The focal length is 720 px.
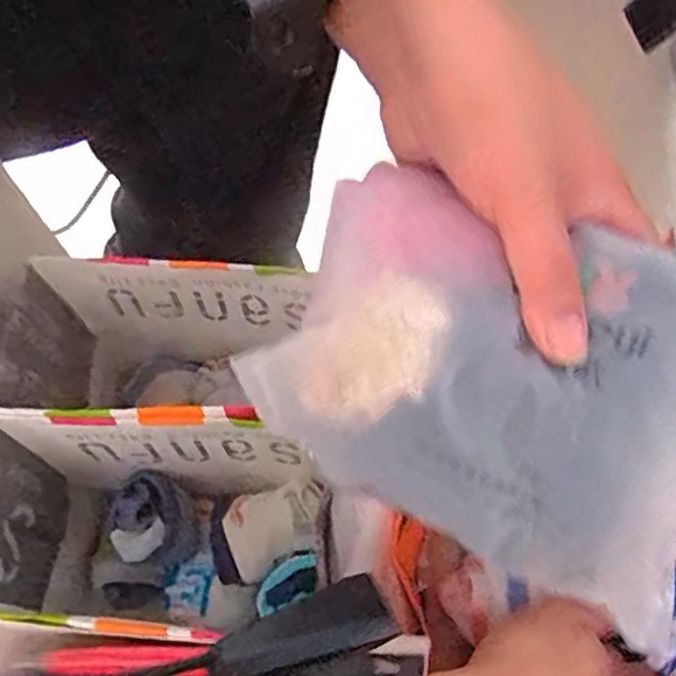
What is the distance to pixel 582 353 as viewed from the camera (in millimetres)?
235

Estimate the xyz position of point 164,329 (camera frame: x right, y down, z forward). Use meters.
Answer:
(-0.109, -0.004, 0.476)

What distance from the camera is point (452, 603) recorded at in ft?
1.151

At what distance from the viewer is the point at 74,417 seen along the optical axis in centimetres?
37.4

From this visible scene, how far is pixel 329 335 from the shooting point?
9.04 inches

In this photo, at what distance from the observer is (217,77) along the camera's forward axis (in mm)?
462

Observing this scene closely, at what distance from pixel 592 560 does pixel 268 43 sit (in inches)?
13.59

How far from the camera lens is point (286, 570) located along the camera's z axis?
0.408 m

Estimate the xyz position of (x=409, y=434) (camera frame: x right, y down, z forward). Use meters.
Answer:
(0.023, 0.031, 0.227)

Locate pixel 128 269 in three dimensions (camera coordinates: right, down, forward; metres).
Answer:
(-0.114, -0.036, 0.419)

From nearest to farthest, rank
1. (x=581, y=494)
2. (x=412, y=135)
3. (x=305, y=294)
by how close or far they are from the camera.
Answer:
(x=581, y=494) → (x=412, y=135) → (x=305, y=294)

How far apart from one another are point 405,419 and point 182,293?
24.2 cm

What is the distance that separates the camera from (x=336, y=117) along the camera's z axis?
50.4 cm

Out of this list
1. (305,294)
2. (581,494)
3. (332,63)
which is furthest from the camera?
(332,63)

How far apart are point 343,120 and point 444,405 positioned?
325 millimetres

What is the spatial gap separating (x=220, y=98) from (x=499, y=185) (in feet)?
0.937

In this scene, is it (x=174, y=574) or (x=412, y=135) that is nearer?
(x=412, y=135)

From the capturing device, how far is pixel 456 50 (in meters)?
0.236

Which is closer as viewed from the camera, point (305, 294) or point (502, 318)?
point (502, 318)

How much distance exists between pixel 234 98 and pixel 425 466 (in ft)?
1.060

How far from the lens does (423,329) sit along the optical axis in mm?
226

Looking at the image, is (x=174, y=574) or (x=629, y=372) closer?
(x=629, y=372)

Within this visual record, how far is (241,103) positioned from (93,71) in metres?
0.085
